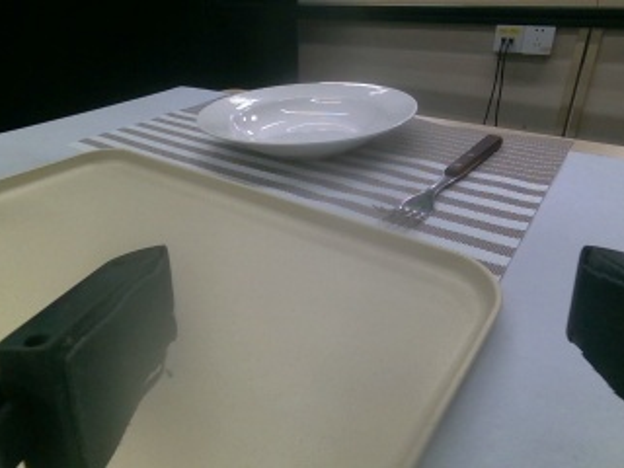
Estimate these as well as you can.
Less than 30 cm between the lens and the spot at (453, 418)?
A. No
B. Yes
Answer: B
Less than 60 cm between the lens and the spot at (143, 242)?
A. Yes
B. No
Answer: A
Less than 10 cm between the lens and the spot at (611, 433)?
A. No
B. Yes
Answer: A
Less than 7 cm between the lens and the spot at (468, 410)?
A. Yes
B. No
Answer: B
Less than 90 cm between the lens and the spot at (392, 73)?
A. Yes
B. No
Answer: B
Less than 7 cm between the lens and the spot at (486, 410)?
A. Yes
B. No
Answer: B
